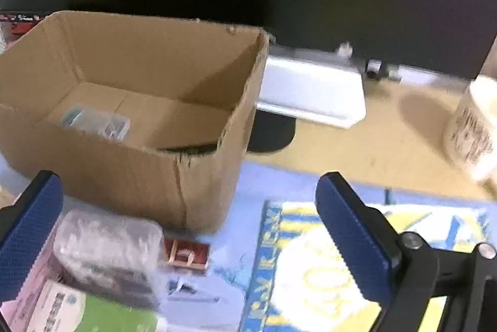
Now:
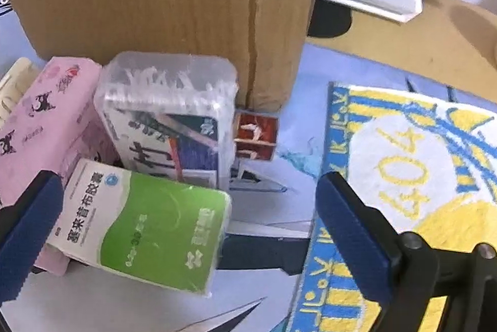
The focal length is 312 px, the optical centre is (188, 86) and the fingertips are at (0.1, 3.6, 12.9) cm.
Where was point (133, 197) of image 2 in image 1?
[88, 314]
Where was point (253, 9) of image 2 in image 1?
[178, 178]
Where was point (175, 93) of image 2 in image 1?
[114, 247]
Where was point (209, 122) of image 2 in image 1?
[138, 273]
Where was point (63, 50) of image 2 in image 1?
[30, 168]
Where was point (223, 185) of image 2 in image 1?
[159, 302]
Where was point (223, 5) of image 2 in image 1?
[155, 171]
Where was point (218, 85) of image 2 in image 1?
[147, 240]
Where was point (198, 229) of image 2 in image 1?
out of view
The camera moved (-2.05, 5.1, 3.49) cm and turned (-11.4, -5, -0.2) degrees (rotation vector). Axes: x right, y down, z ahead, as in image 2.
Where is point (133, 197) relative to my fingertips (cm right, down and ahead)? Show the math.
In image 1: (88, 314)
Lens distortion: too large to triangulate
Depth: about 12.8 cm
Right of the camera: about -2.4 cm
Down from the camera: about 4.8 cm
From the fingertips = (right, down, depth) - fingertips = (-2.4, 4.8, 12.8) - (0.1, 3.6, 12.9) = (-2.5, 1.2, -0.1) cm
Between the fingers? maybe
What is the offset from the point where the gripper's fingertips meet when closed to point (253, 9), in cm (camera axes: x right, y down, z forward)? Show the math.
In image 1: (178, 178)
Lens distortion: small
Corrected for the turn = (178, 178) rotated by (11.4, 5, 0.2) degrees = (205, 113)
Shift in y = 113 - 9 = 104 px
Pixels from centre = 113 - 86 = 27 px
Depth = (focal length * move down - pixels from centre * move ahead) / shift = (312 * 5.1 - 27 * 3.49) / 104 = (1591.2 - 94.23) / 104 = 1496.97 / 104 = 14.4 cm
Right of the camera: about 3.1 cm
Down from the camera: about -3.7 cm
From the fingertips = (right, down, depth) - fingertips = (3.1, -3.7, 14.4) - (0.1, 3.6, 12.9) = (3.0, -7.3, 1.5) cm
Between the fingers? no
